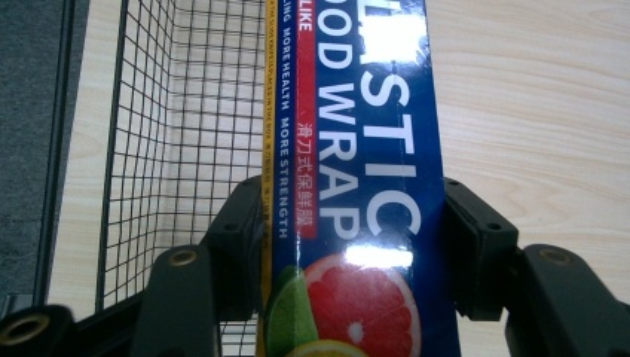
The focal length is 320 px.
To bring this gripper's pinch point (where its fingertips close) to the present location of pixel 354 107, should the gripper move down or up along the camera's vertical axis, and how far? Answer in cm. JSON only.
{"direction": "up", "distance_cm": 2.7}

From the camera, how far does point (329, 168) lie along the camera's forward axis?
8.5 cm

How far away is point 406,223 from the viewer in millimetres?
84

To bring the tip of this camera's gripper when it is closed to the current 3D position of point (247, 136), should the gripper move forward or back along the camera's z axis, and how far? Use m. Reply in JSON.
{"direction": "forward", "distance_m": 0.139}

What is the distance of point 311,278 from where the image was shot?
0.253 feet

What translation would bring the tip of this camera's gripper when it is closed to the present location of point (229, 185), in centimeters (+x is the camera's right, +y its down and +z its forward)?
(-7.6, -0.2, 13.7)

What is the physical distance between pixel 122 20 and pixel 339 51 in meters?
0.145

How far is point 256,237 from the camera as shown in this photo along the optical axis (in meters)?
0.081

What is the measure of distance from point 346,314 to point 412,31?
86 mm

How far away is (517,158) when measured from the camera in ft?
0.911

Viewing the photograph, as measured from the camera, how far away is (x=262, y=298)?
3.15 inches

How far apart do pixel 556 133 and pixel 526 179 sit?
0.164 ft

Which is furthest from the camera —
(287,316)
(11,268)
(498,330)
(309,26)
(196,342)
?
(11,268)

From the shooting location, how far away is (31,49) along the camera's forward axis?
0.849 metres

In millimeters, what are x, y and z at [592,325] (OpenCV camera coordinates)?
(44, 23, 50)

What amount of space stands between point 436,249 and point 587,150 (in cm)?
29.5

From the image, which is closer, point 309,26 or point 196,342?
point 196,342

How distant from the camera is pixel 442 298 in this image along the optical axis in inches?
3.17

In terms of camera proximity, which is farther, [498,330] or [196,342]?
[498,330]

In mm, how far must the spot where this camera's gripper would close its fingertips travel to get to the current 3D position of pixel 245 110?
164

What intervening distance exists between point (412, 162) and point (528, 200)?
0.814 ft

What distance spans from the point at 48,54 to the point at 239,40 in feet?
3.008

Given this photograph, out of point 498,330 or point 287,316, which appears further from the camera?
point 498,330

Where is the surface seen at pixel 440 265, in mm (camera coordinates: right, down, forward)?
(32, 22, 83)

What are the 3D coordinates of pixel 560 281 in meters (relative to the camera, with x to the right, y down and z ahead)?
(0.046, 0.019, 0.060)

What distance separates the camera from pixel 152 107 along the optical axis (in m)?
0.241

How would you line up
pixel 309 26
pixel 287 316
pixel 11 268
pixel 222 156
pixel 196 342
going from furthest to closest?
pixel 11 268
pixel 222 156
pixel 309 26
pixel 287 316
pixel 196 342
